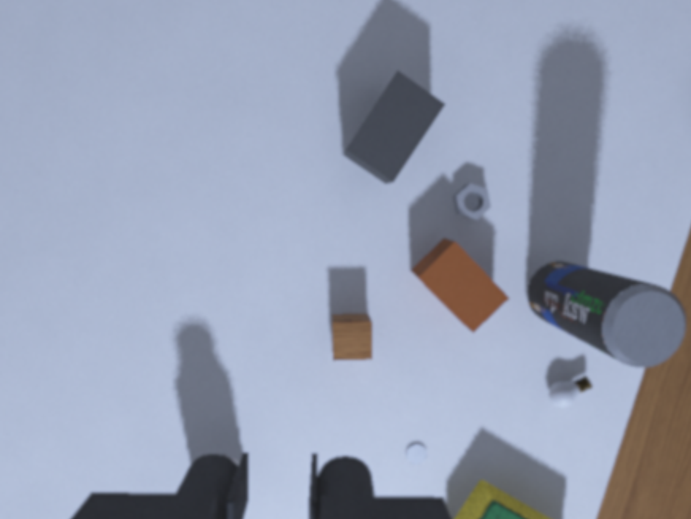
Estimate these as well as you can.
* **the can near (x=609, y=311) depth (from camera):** 34.4 cm.
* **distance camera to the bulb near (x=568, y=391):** 46.6 cm.
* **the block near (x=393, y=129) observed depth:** 40.6 cm.
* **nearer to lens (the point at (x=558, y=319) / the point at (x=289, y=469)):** The point at (x=558, y=319).
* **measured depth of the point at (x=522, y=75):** 45.5 cm.
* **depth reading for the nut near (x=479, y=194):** 45.5 cm.
